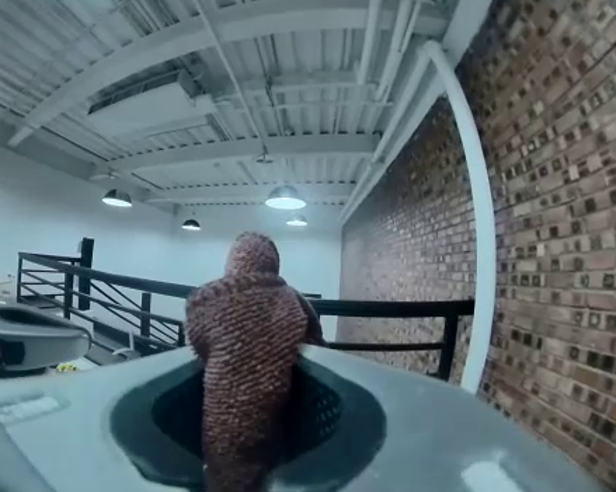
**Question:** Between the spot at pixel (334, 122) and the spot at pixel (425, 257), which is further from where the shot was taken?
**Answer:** The spot at pixel (334, 122)

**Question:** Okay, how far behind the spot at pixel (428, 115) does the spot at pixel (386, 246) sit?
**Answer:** 1.22m

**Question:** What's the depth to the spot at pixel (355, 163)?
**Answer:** 3.74m

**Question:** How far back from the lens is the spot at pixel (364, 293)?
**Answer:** 3.63m

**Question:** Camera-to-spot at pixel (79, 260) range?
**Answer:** 2.07m

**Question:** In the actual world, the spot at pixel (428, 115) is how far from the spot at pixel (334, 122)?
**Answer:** 1.36m

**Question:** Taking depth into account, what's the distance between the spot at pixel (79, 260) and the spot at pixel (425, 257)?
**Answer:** 4.44m

